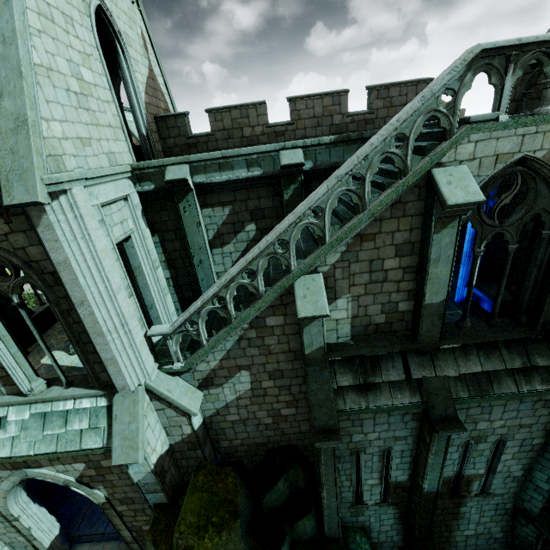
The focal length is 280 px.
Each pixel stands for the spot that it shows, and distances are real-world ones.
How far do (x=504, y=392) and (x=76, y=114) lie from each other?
1271 centimetres

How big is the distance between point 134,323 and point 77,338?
1.39m

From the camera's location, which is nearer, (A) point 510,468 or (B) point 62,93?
(B) point 62,93

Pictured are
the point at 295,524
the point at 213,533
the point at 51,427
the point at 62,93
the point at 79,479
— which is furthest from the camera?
the point at 295,524

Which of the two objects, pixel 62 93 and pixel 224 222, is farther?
pixel 224 222

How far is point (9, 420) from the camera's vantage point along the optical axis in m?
7.57

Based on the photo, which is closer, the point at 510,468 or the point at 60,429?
the point at 60,429

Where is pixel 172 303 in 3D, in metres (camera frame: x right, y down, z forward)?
(-3.70, 1.04, 9.90)

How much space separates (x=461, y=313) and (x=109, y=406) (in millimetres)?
11803

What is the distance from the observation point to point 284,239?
258 inches

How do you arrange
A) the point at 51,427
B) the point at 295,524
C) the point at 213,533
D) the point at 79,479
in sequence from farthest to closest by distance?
the point at 295,524 → the point at 79,479 → the point at 51,427 → the point at 213,533

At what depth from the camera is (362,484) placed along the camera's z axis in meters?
9.27

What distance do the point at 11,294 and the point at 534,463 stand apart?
52.1 feet

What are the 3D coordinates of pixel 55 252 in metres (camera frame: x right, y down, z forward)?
(-4.47, -0.46, 5.60)

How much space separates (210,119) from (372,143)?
7755mm

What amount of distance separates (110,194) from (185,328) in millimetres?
3962

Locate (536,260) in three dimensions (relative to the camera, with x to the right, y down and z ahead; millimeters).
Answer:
(6676, -362, 7016)

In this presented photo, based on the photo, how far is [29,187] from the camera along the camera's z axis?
4.88 metres

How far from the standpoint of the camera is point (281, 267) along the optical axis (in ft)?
25.3

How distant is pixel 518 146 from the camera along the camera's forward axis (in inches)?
224

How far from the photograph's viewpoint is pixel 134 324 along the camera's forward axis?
707 centimetres

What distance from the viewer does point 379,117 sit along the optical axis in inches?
430

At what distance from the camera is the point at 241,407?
29.7 ft
